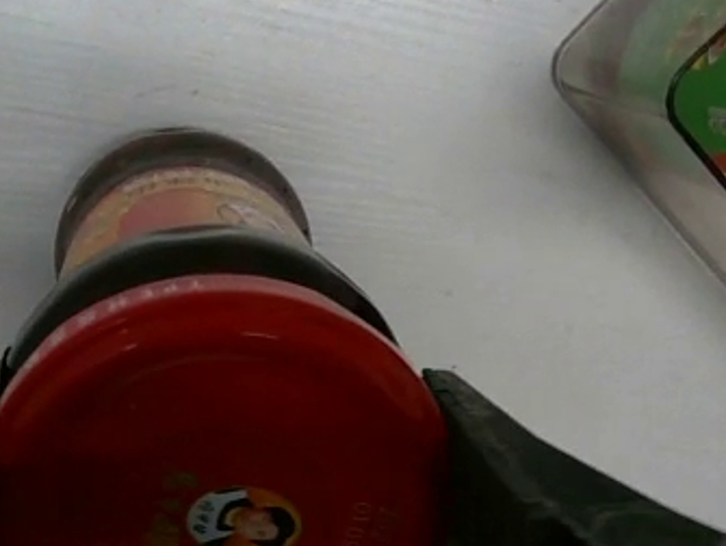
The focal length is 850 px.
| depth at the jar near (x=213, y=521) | 4.3 in. |
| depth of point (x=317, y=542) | 4.4 in. |
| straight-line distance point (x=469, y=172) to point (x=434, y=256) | 1.0 in. |
